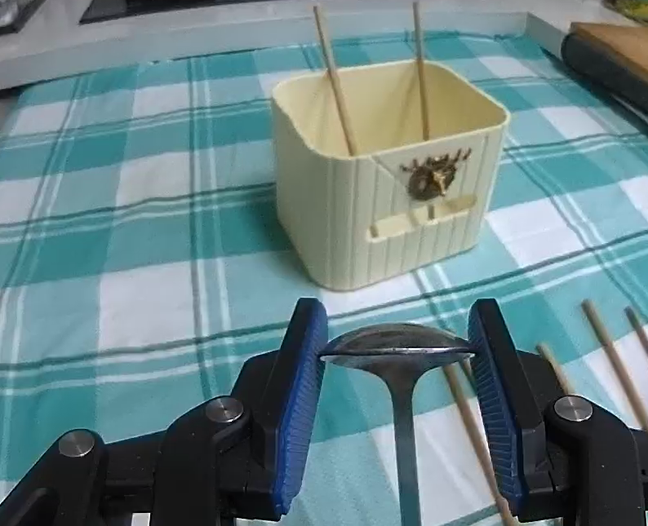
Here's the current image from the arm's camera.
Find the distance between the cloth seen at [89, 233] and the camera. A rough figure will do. 17 inches
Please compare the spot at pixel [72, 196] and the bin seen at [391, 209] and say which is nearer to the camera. the bin seen at [391, 209]
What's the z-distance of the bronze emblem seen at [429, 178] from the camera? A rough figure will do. 13 inches
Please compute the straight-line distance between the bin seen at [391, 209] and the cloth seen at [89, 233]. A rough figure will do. 11 inches
